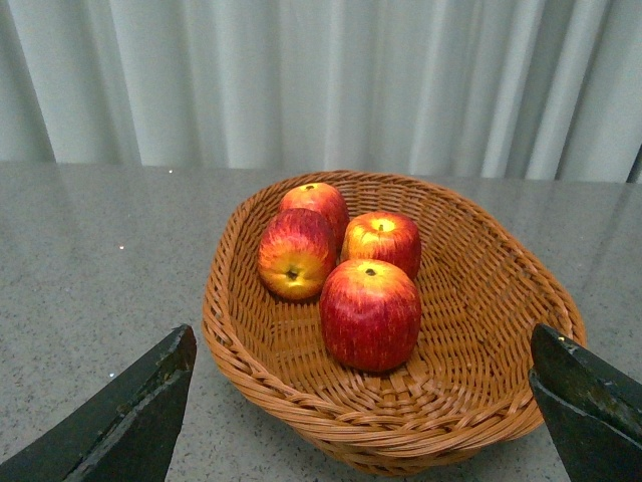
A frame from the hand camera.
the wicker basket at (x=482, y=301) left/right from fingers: 12.0 cm to the right.
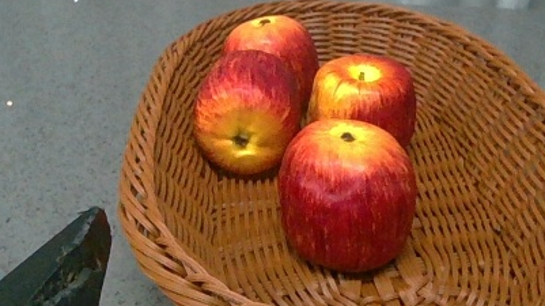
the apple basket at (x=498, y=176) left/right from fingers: 12.0 cm to the right.
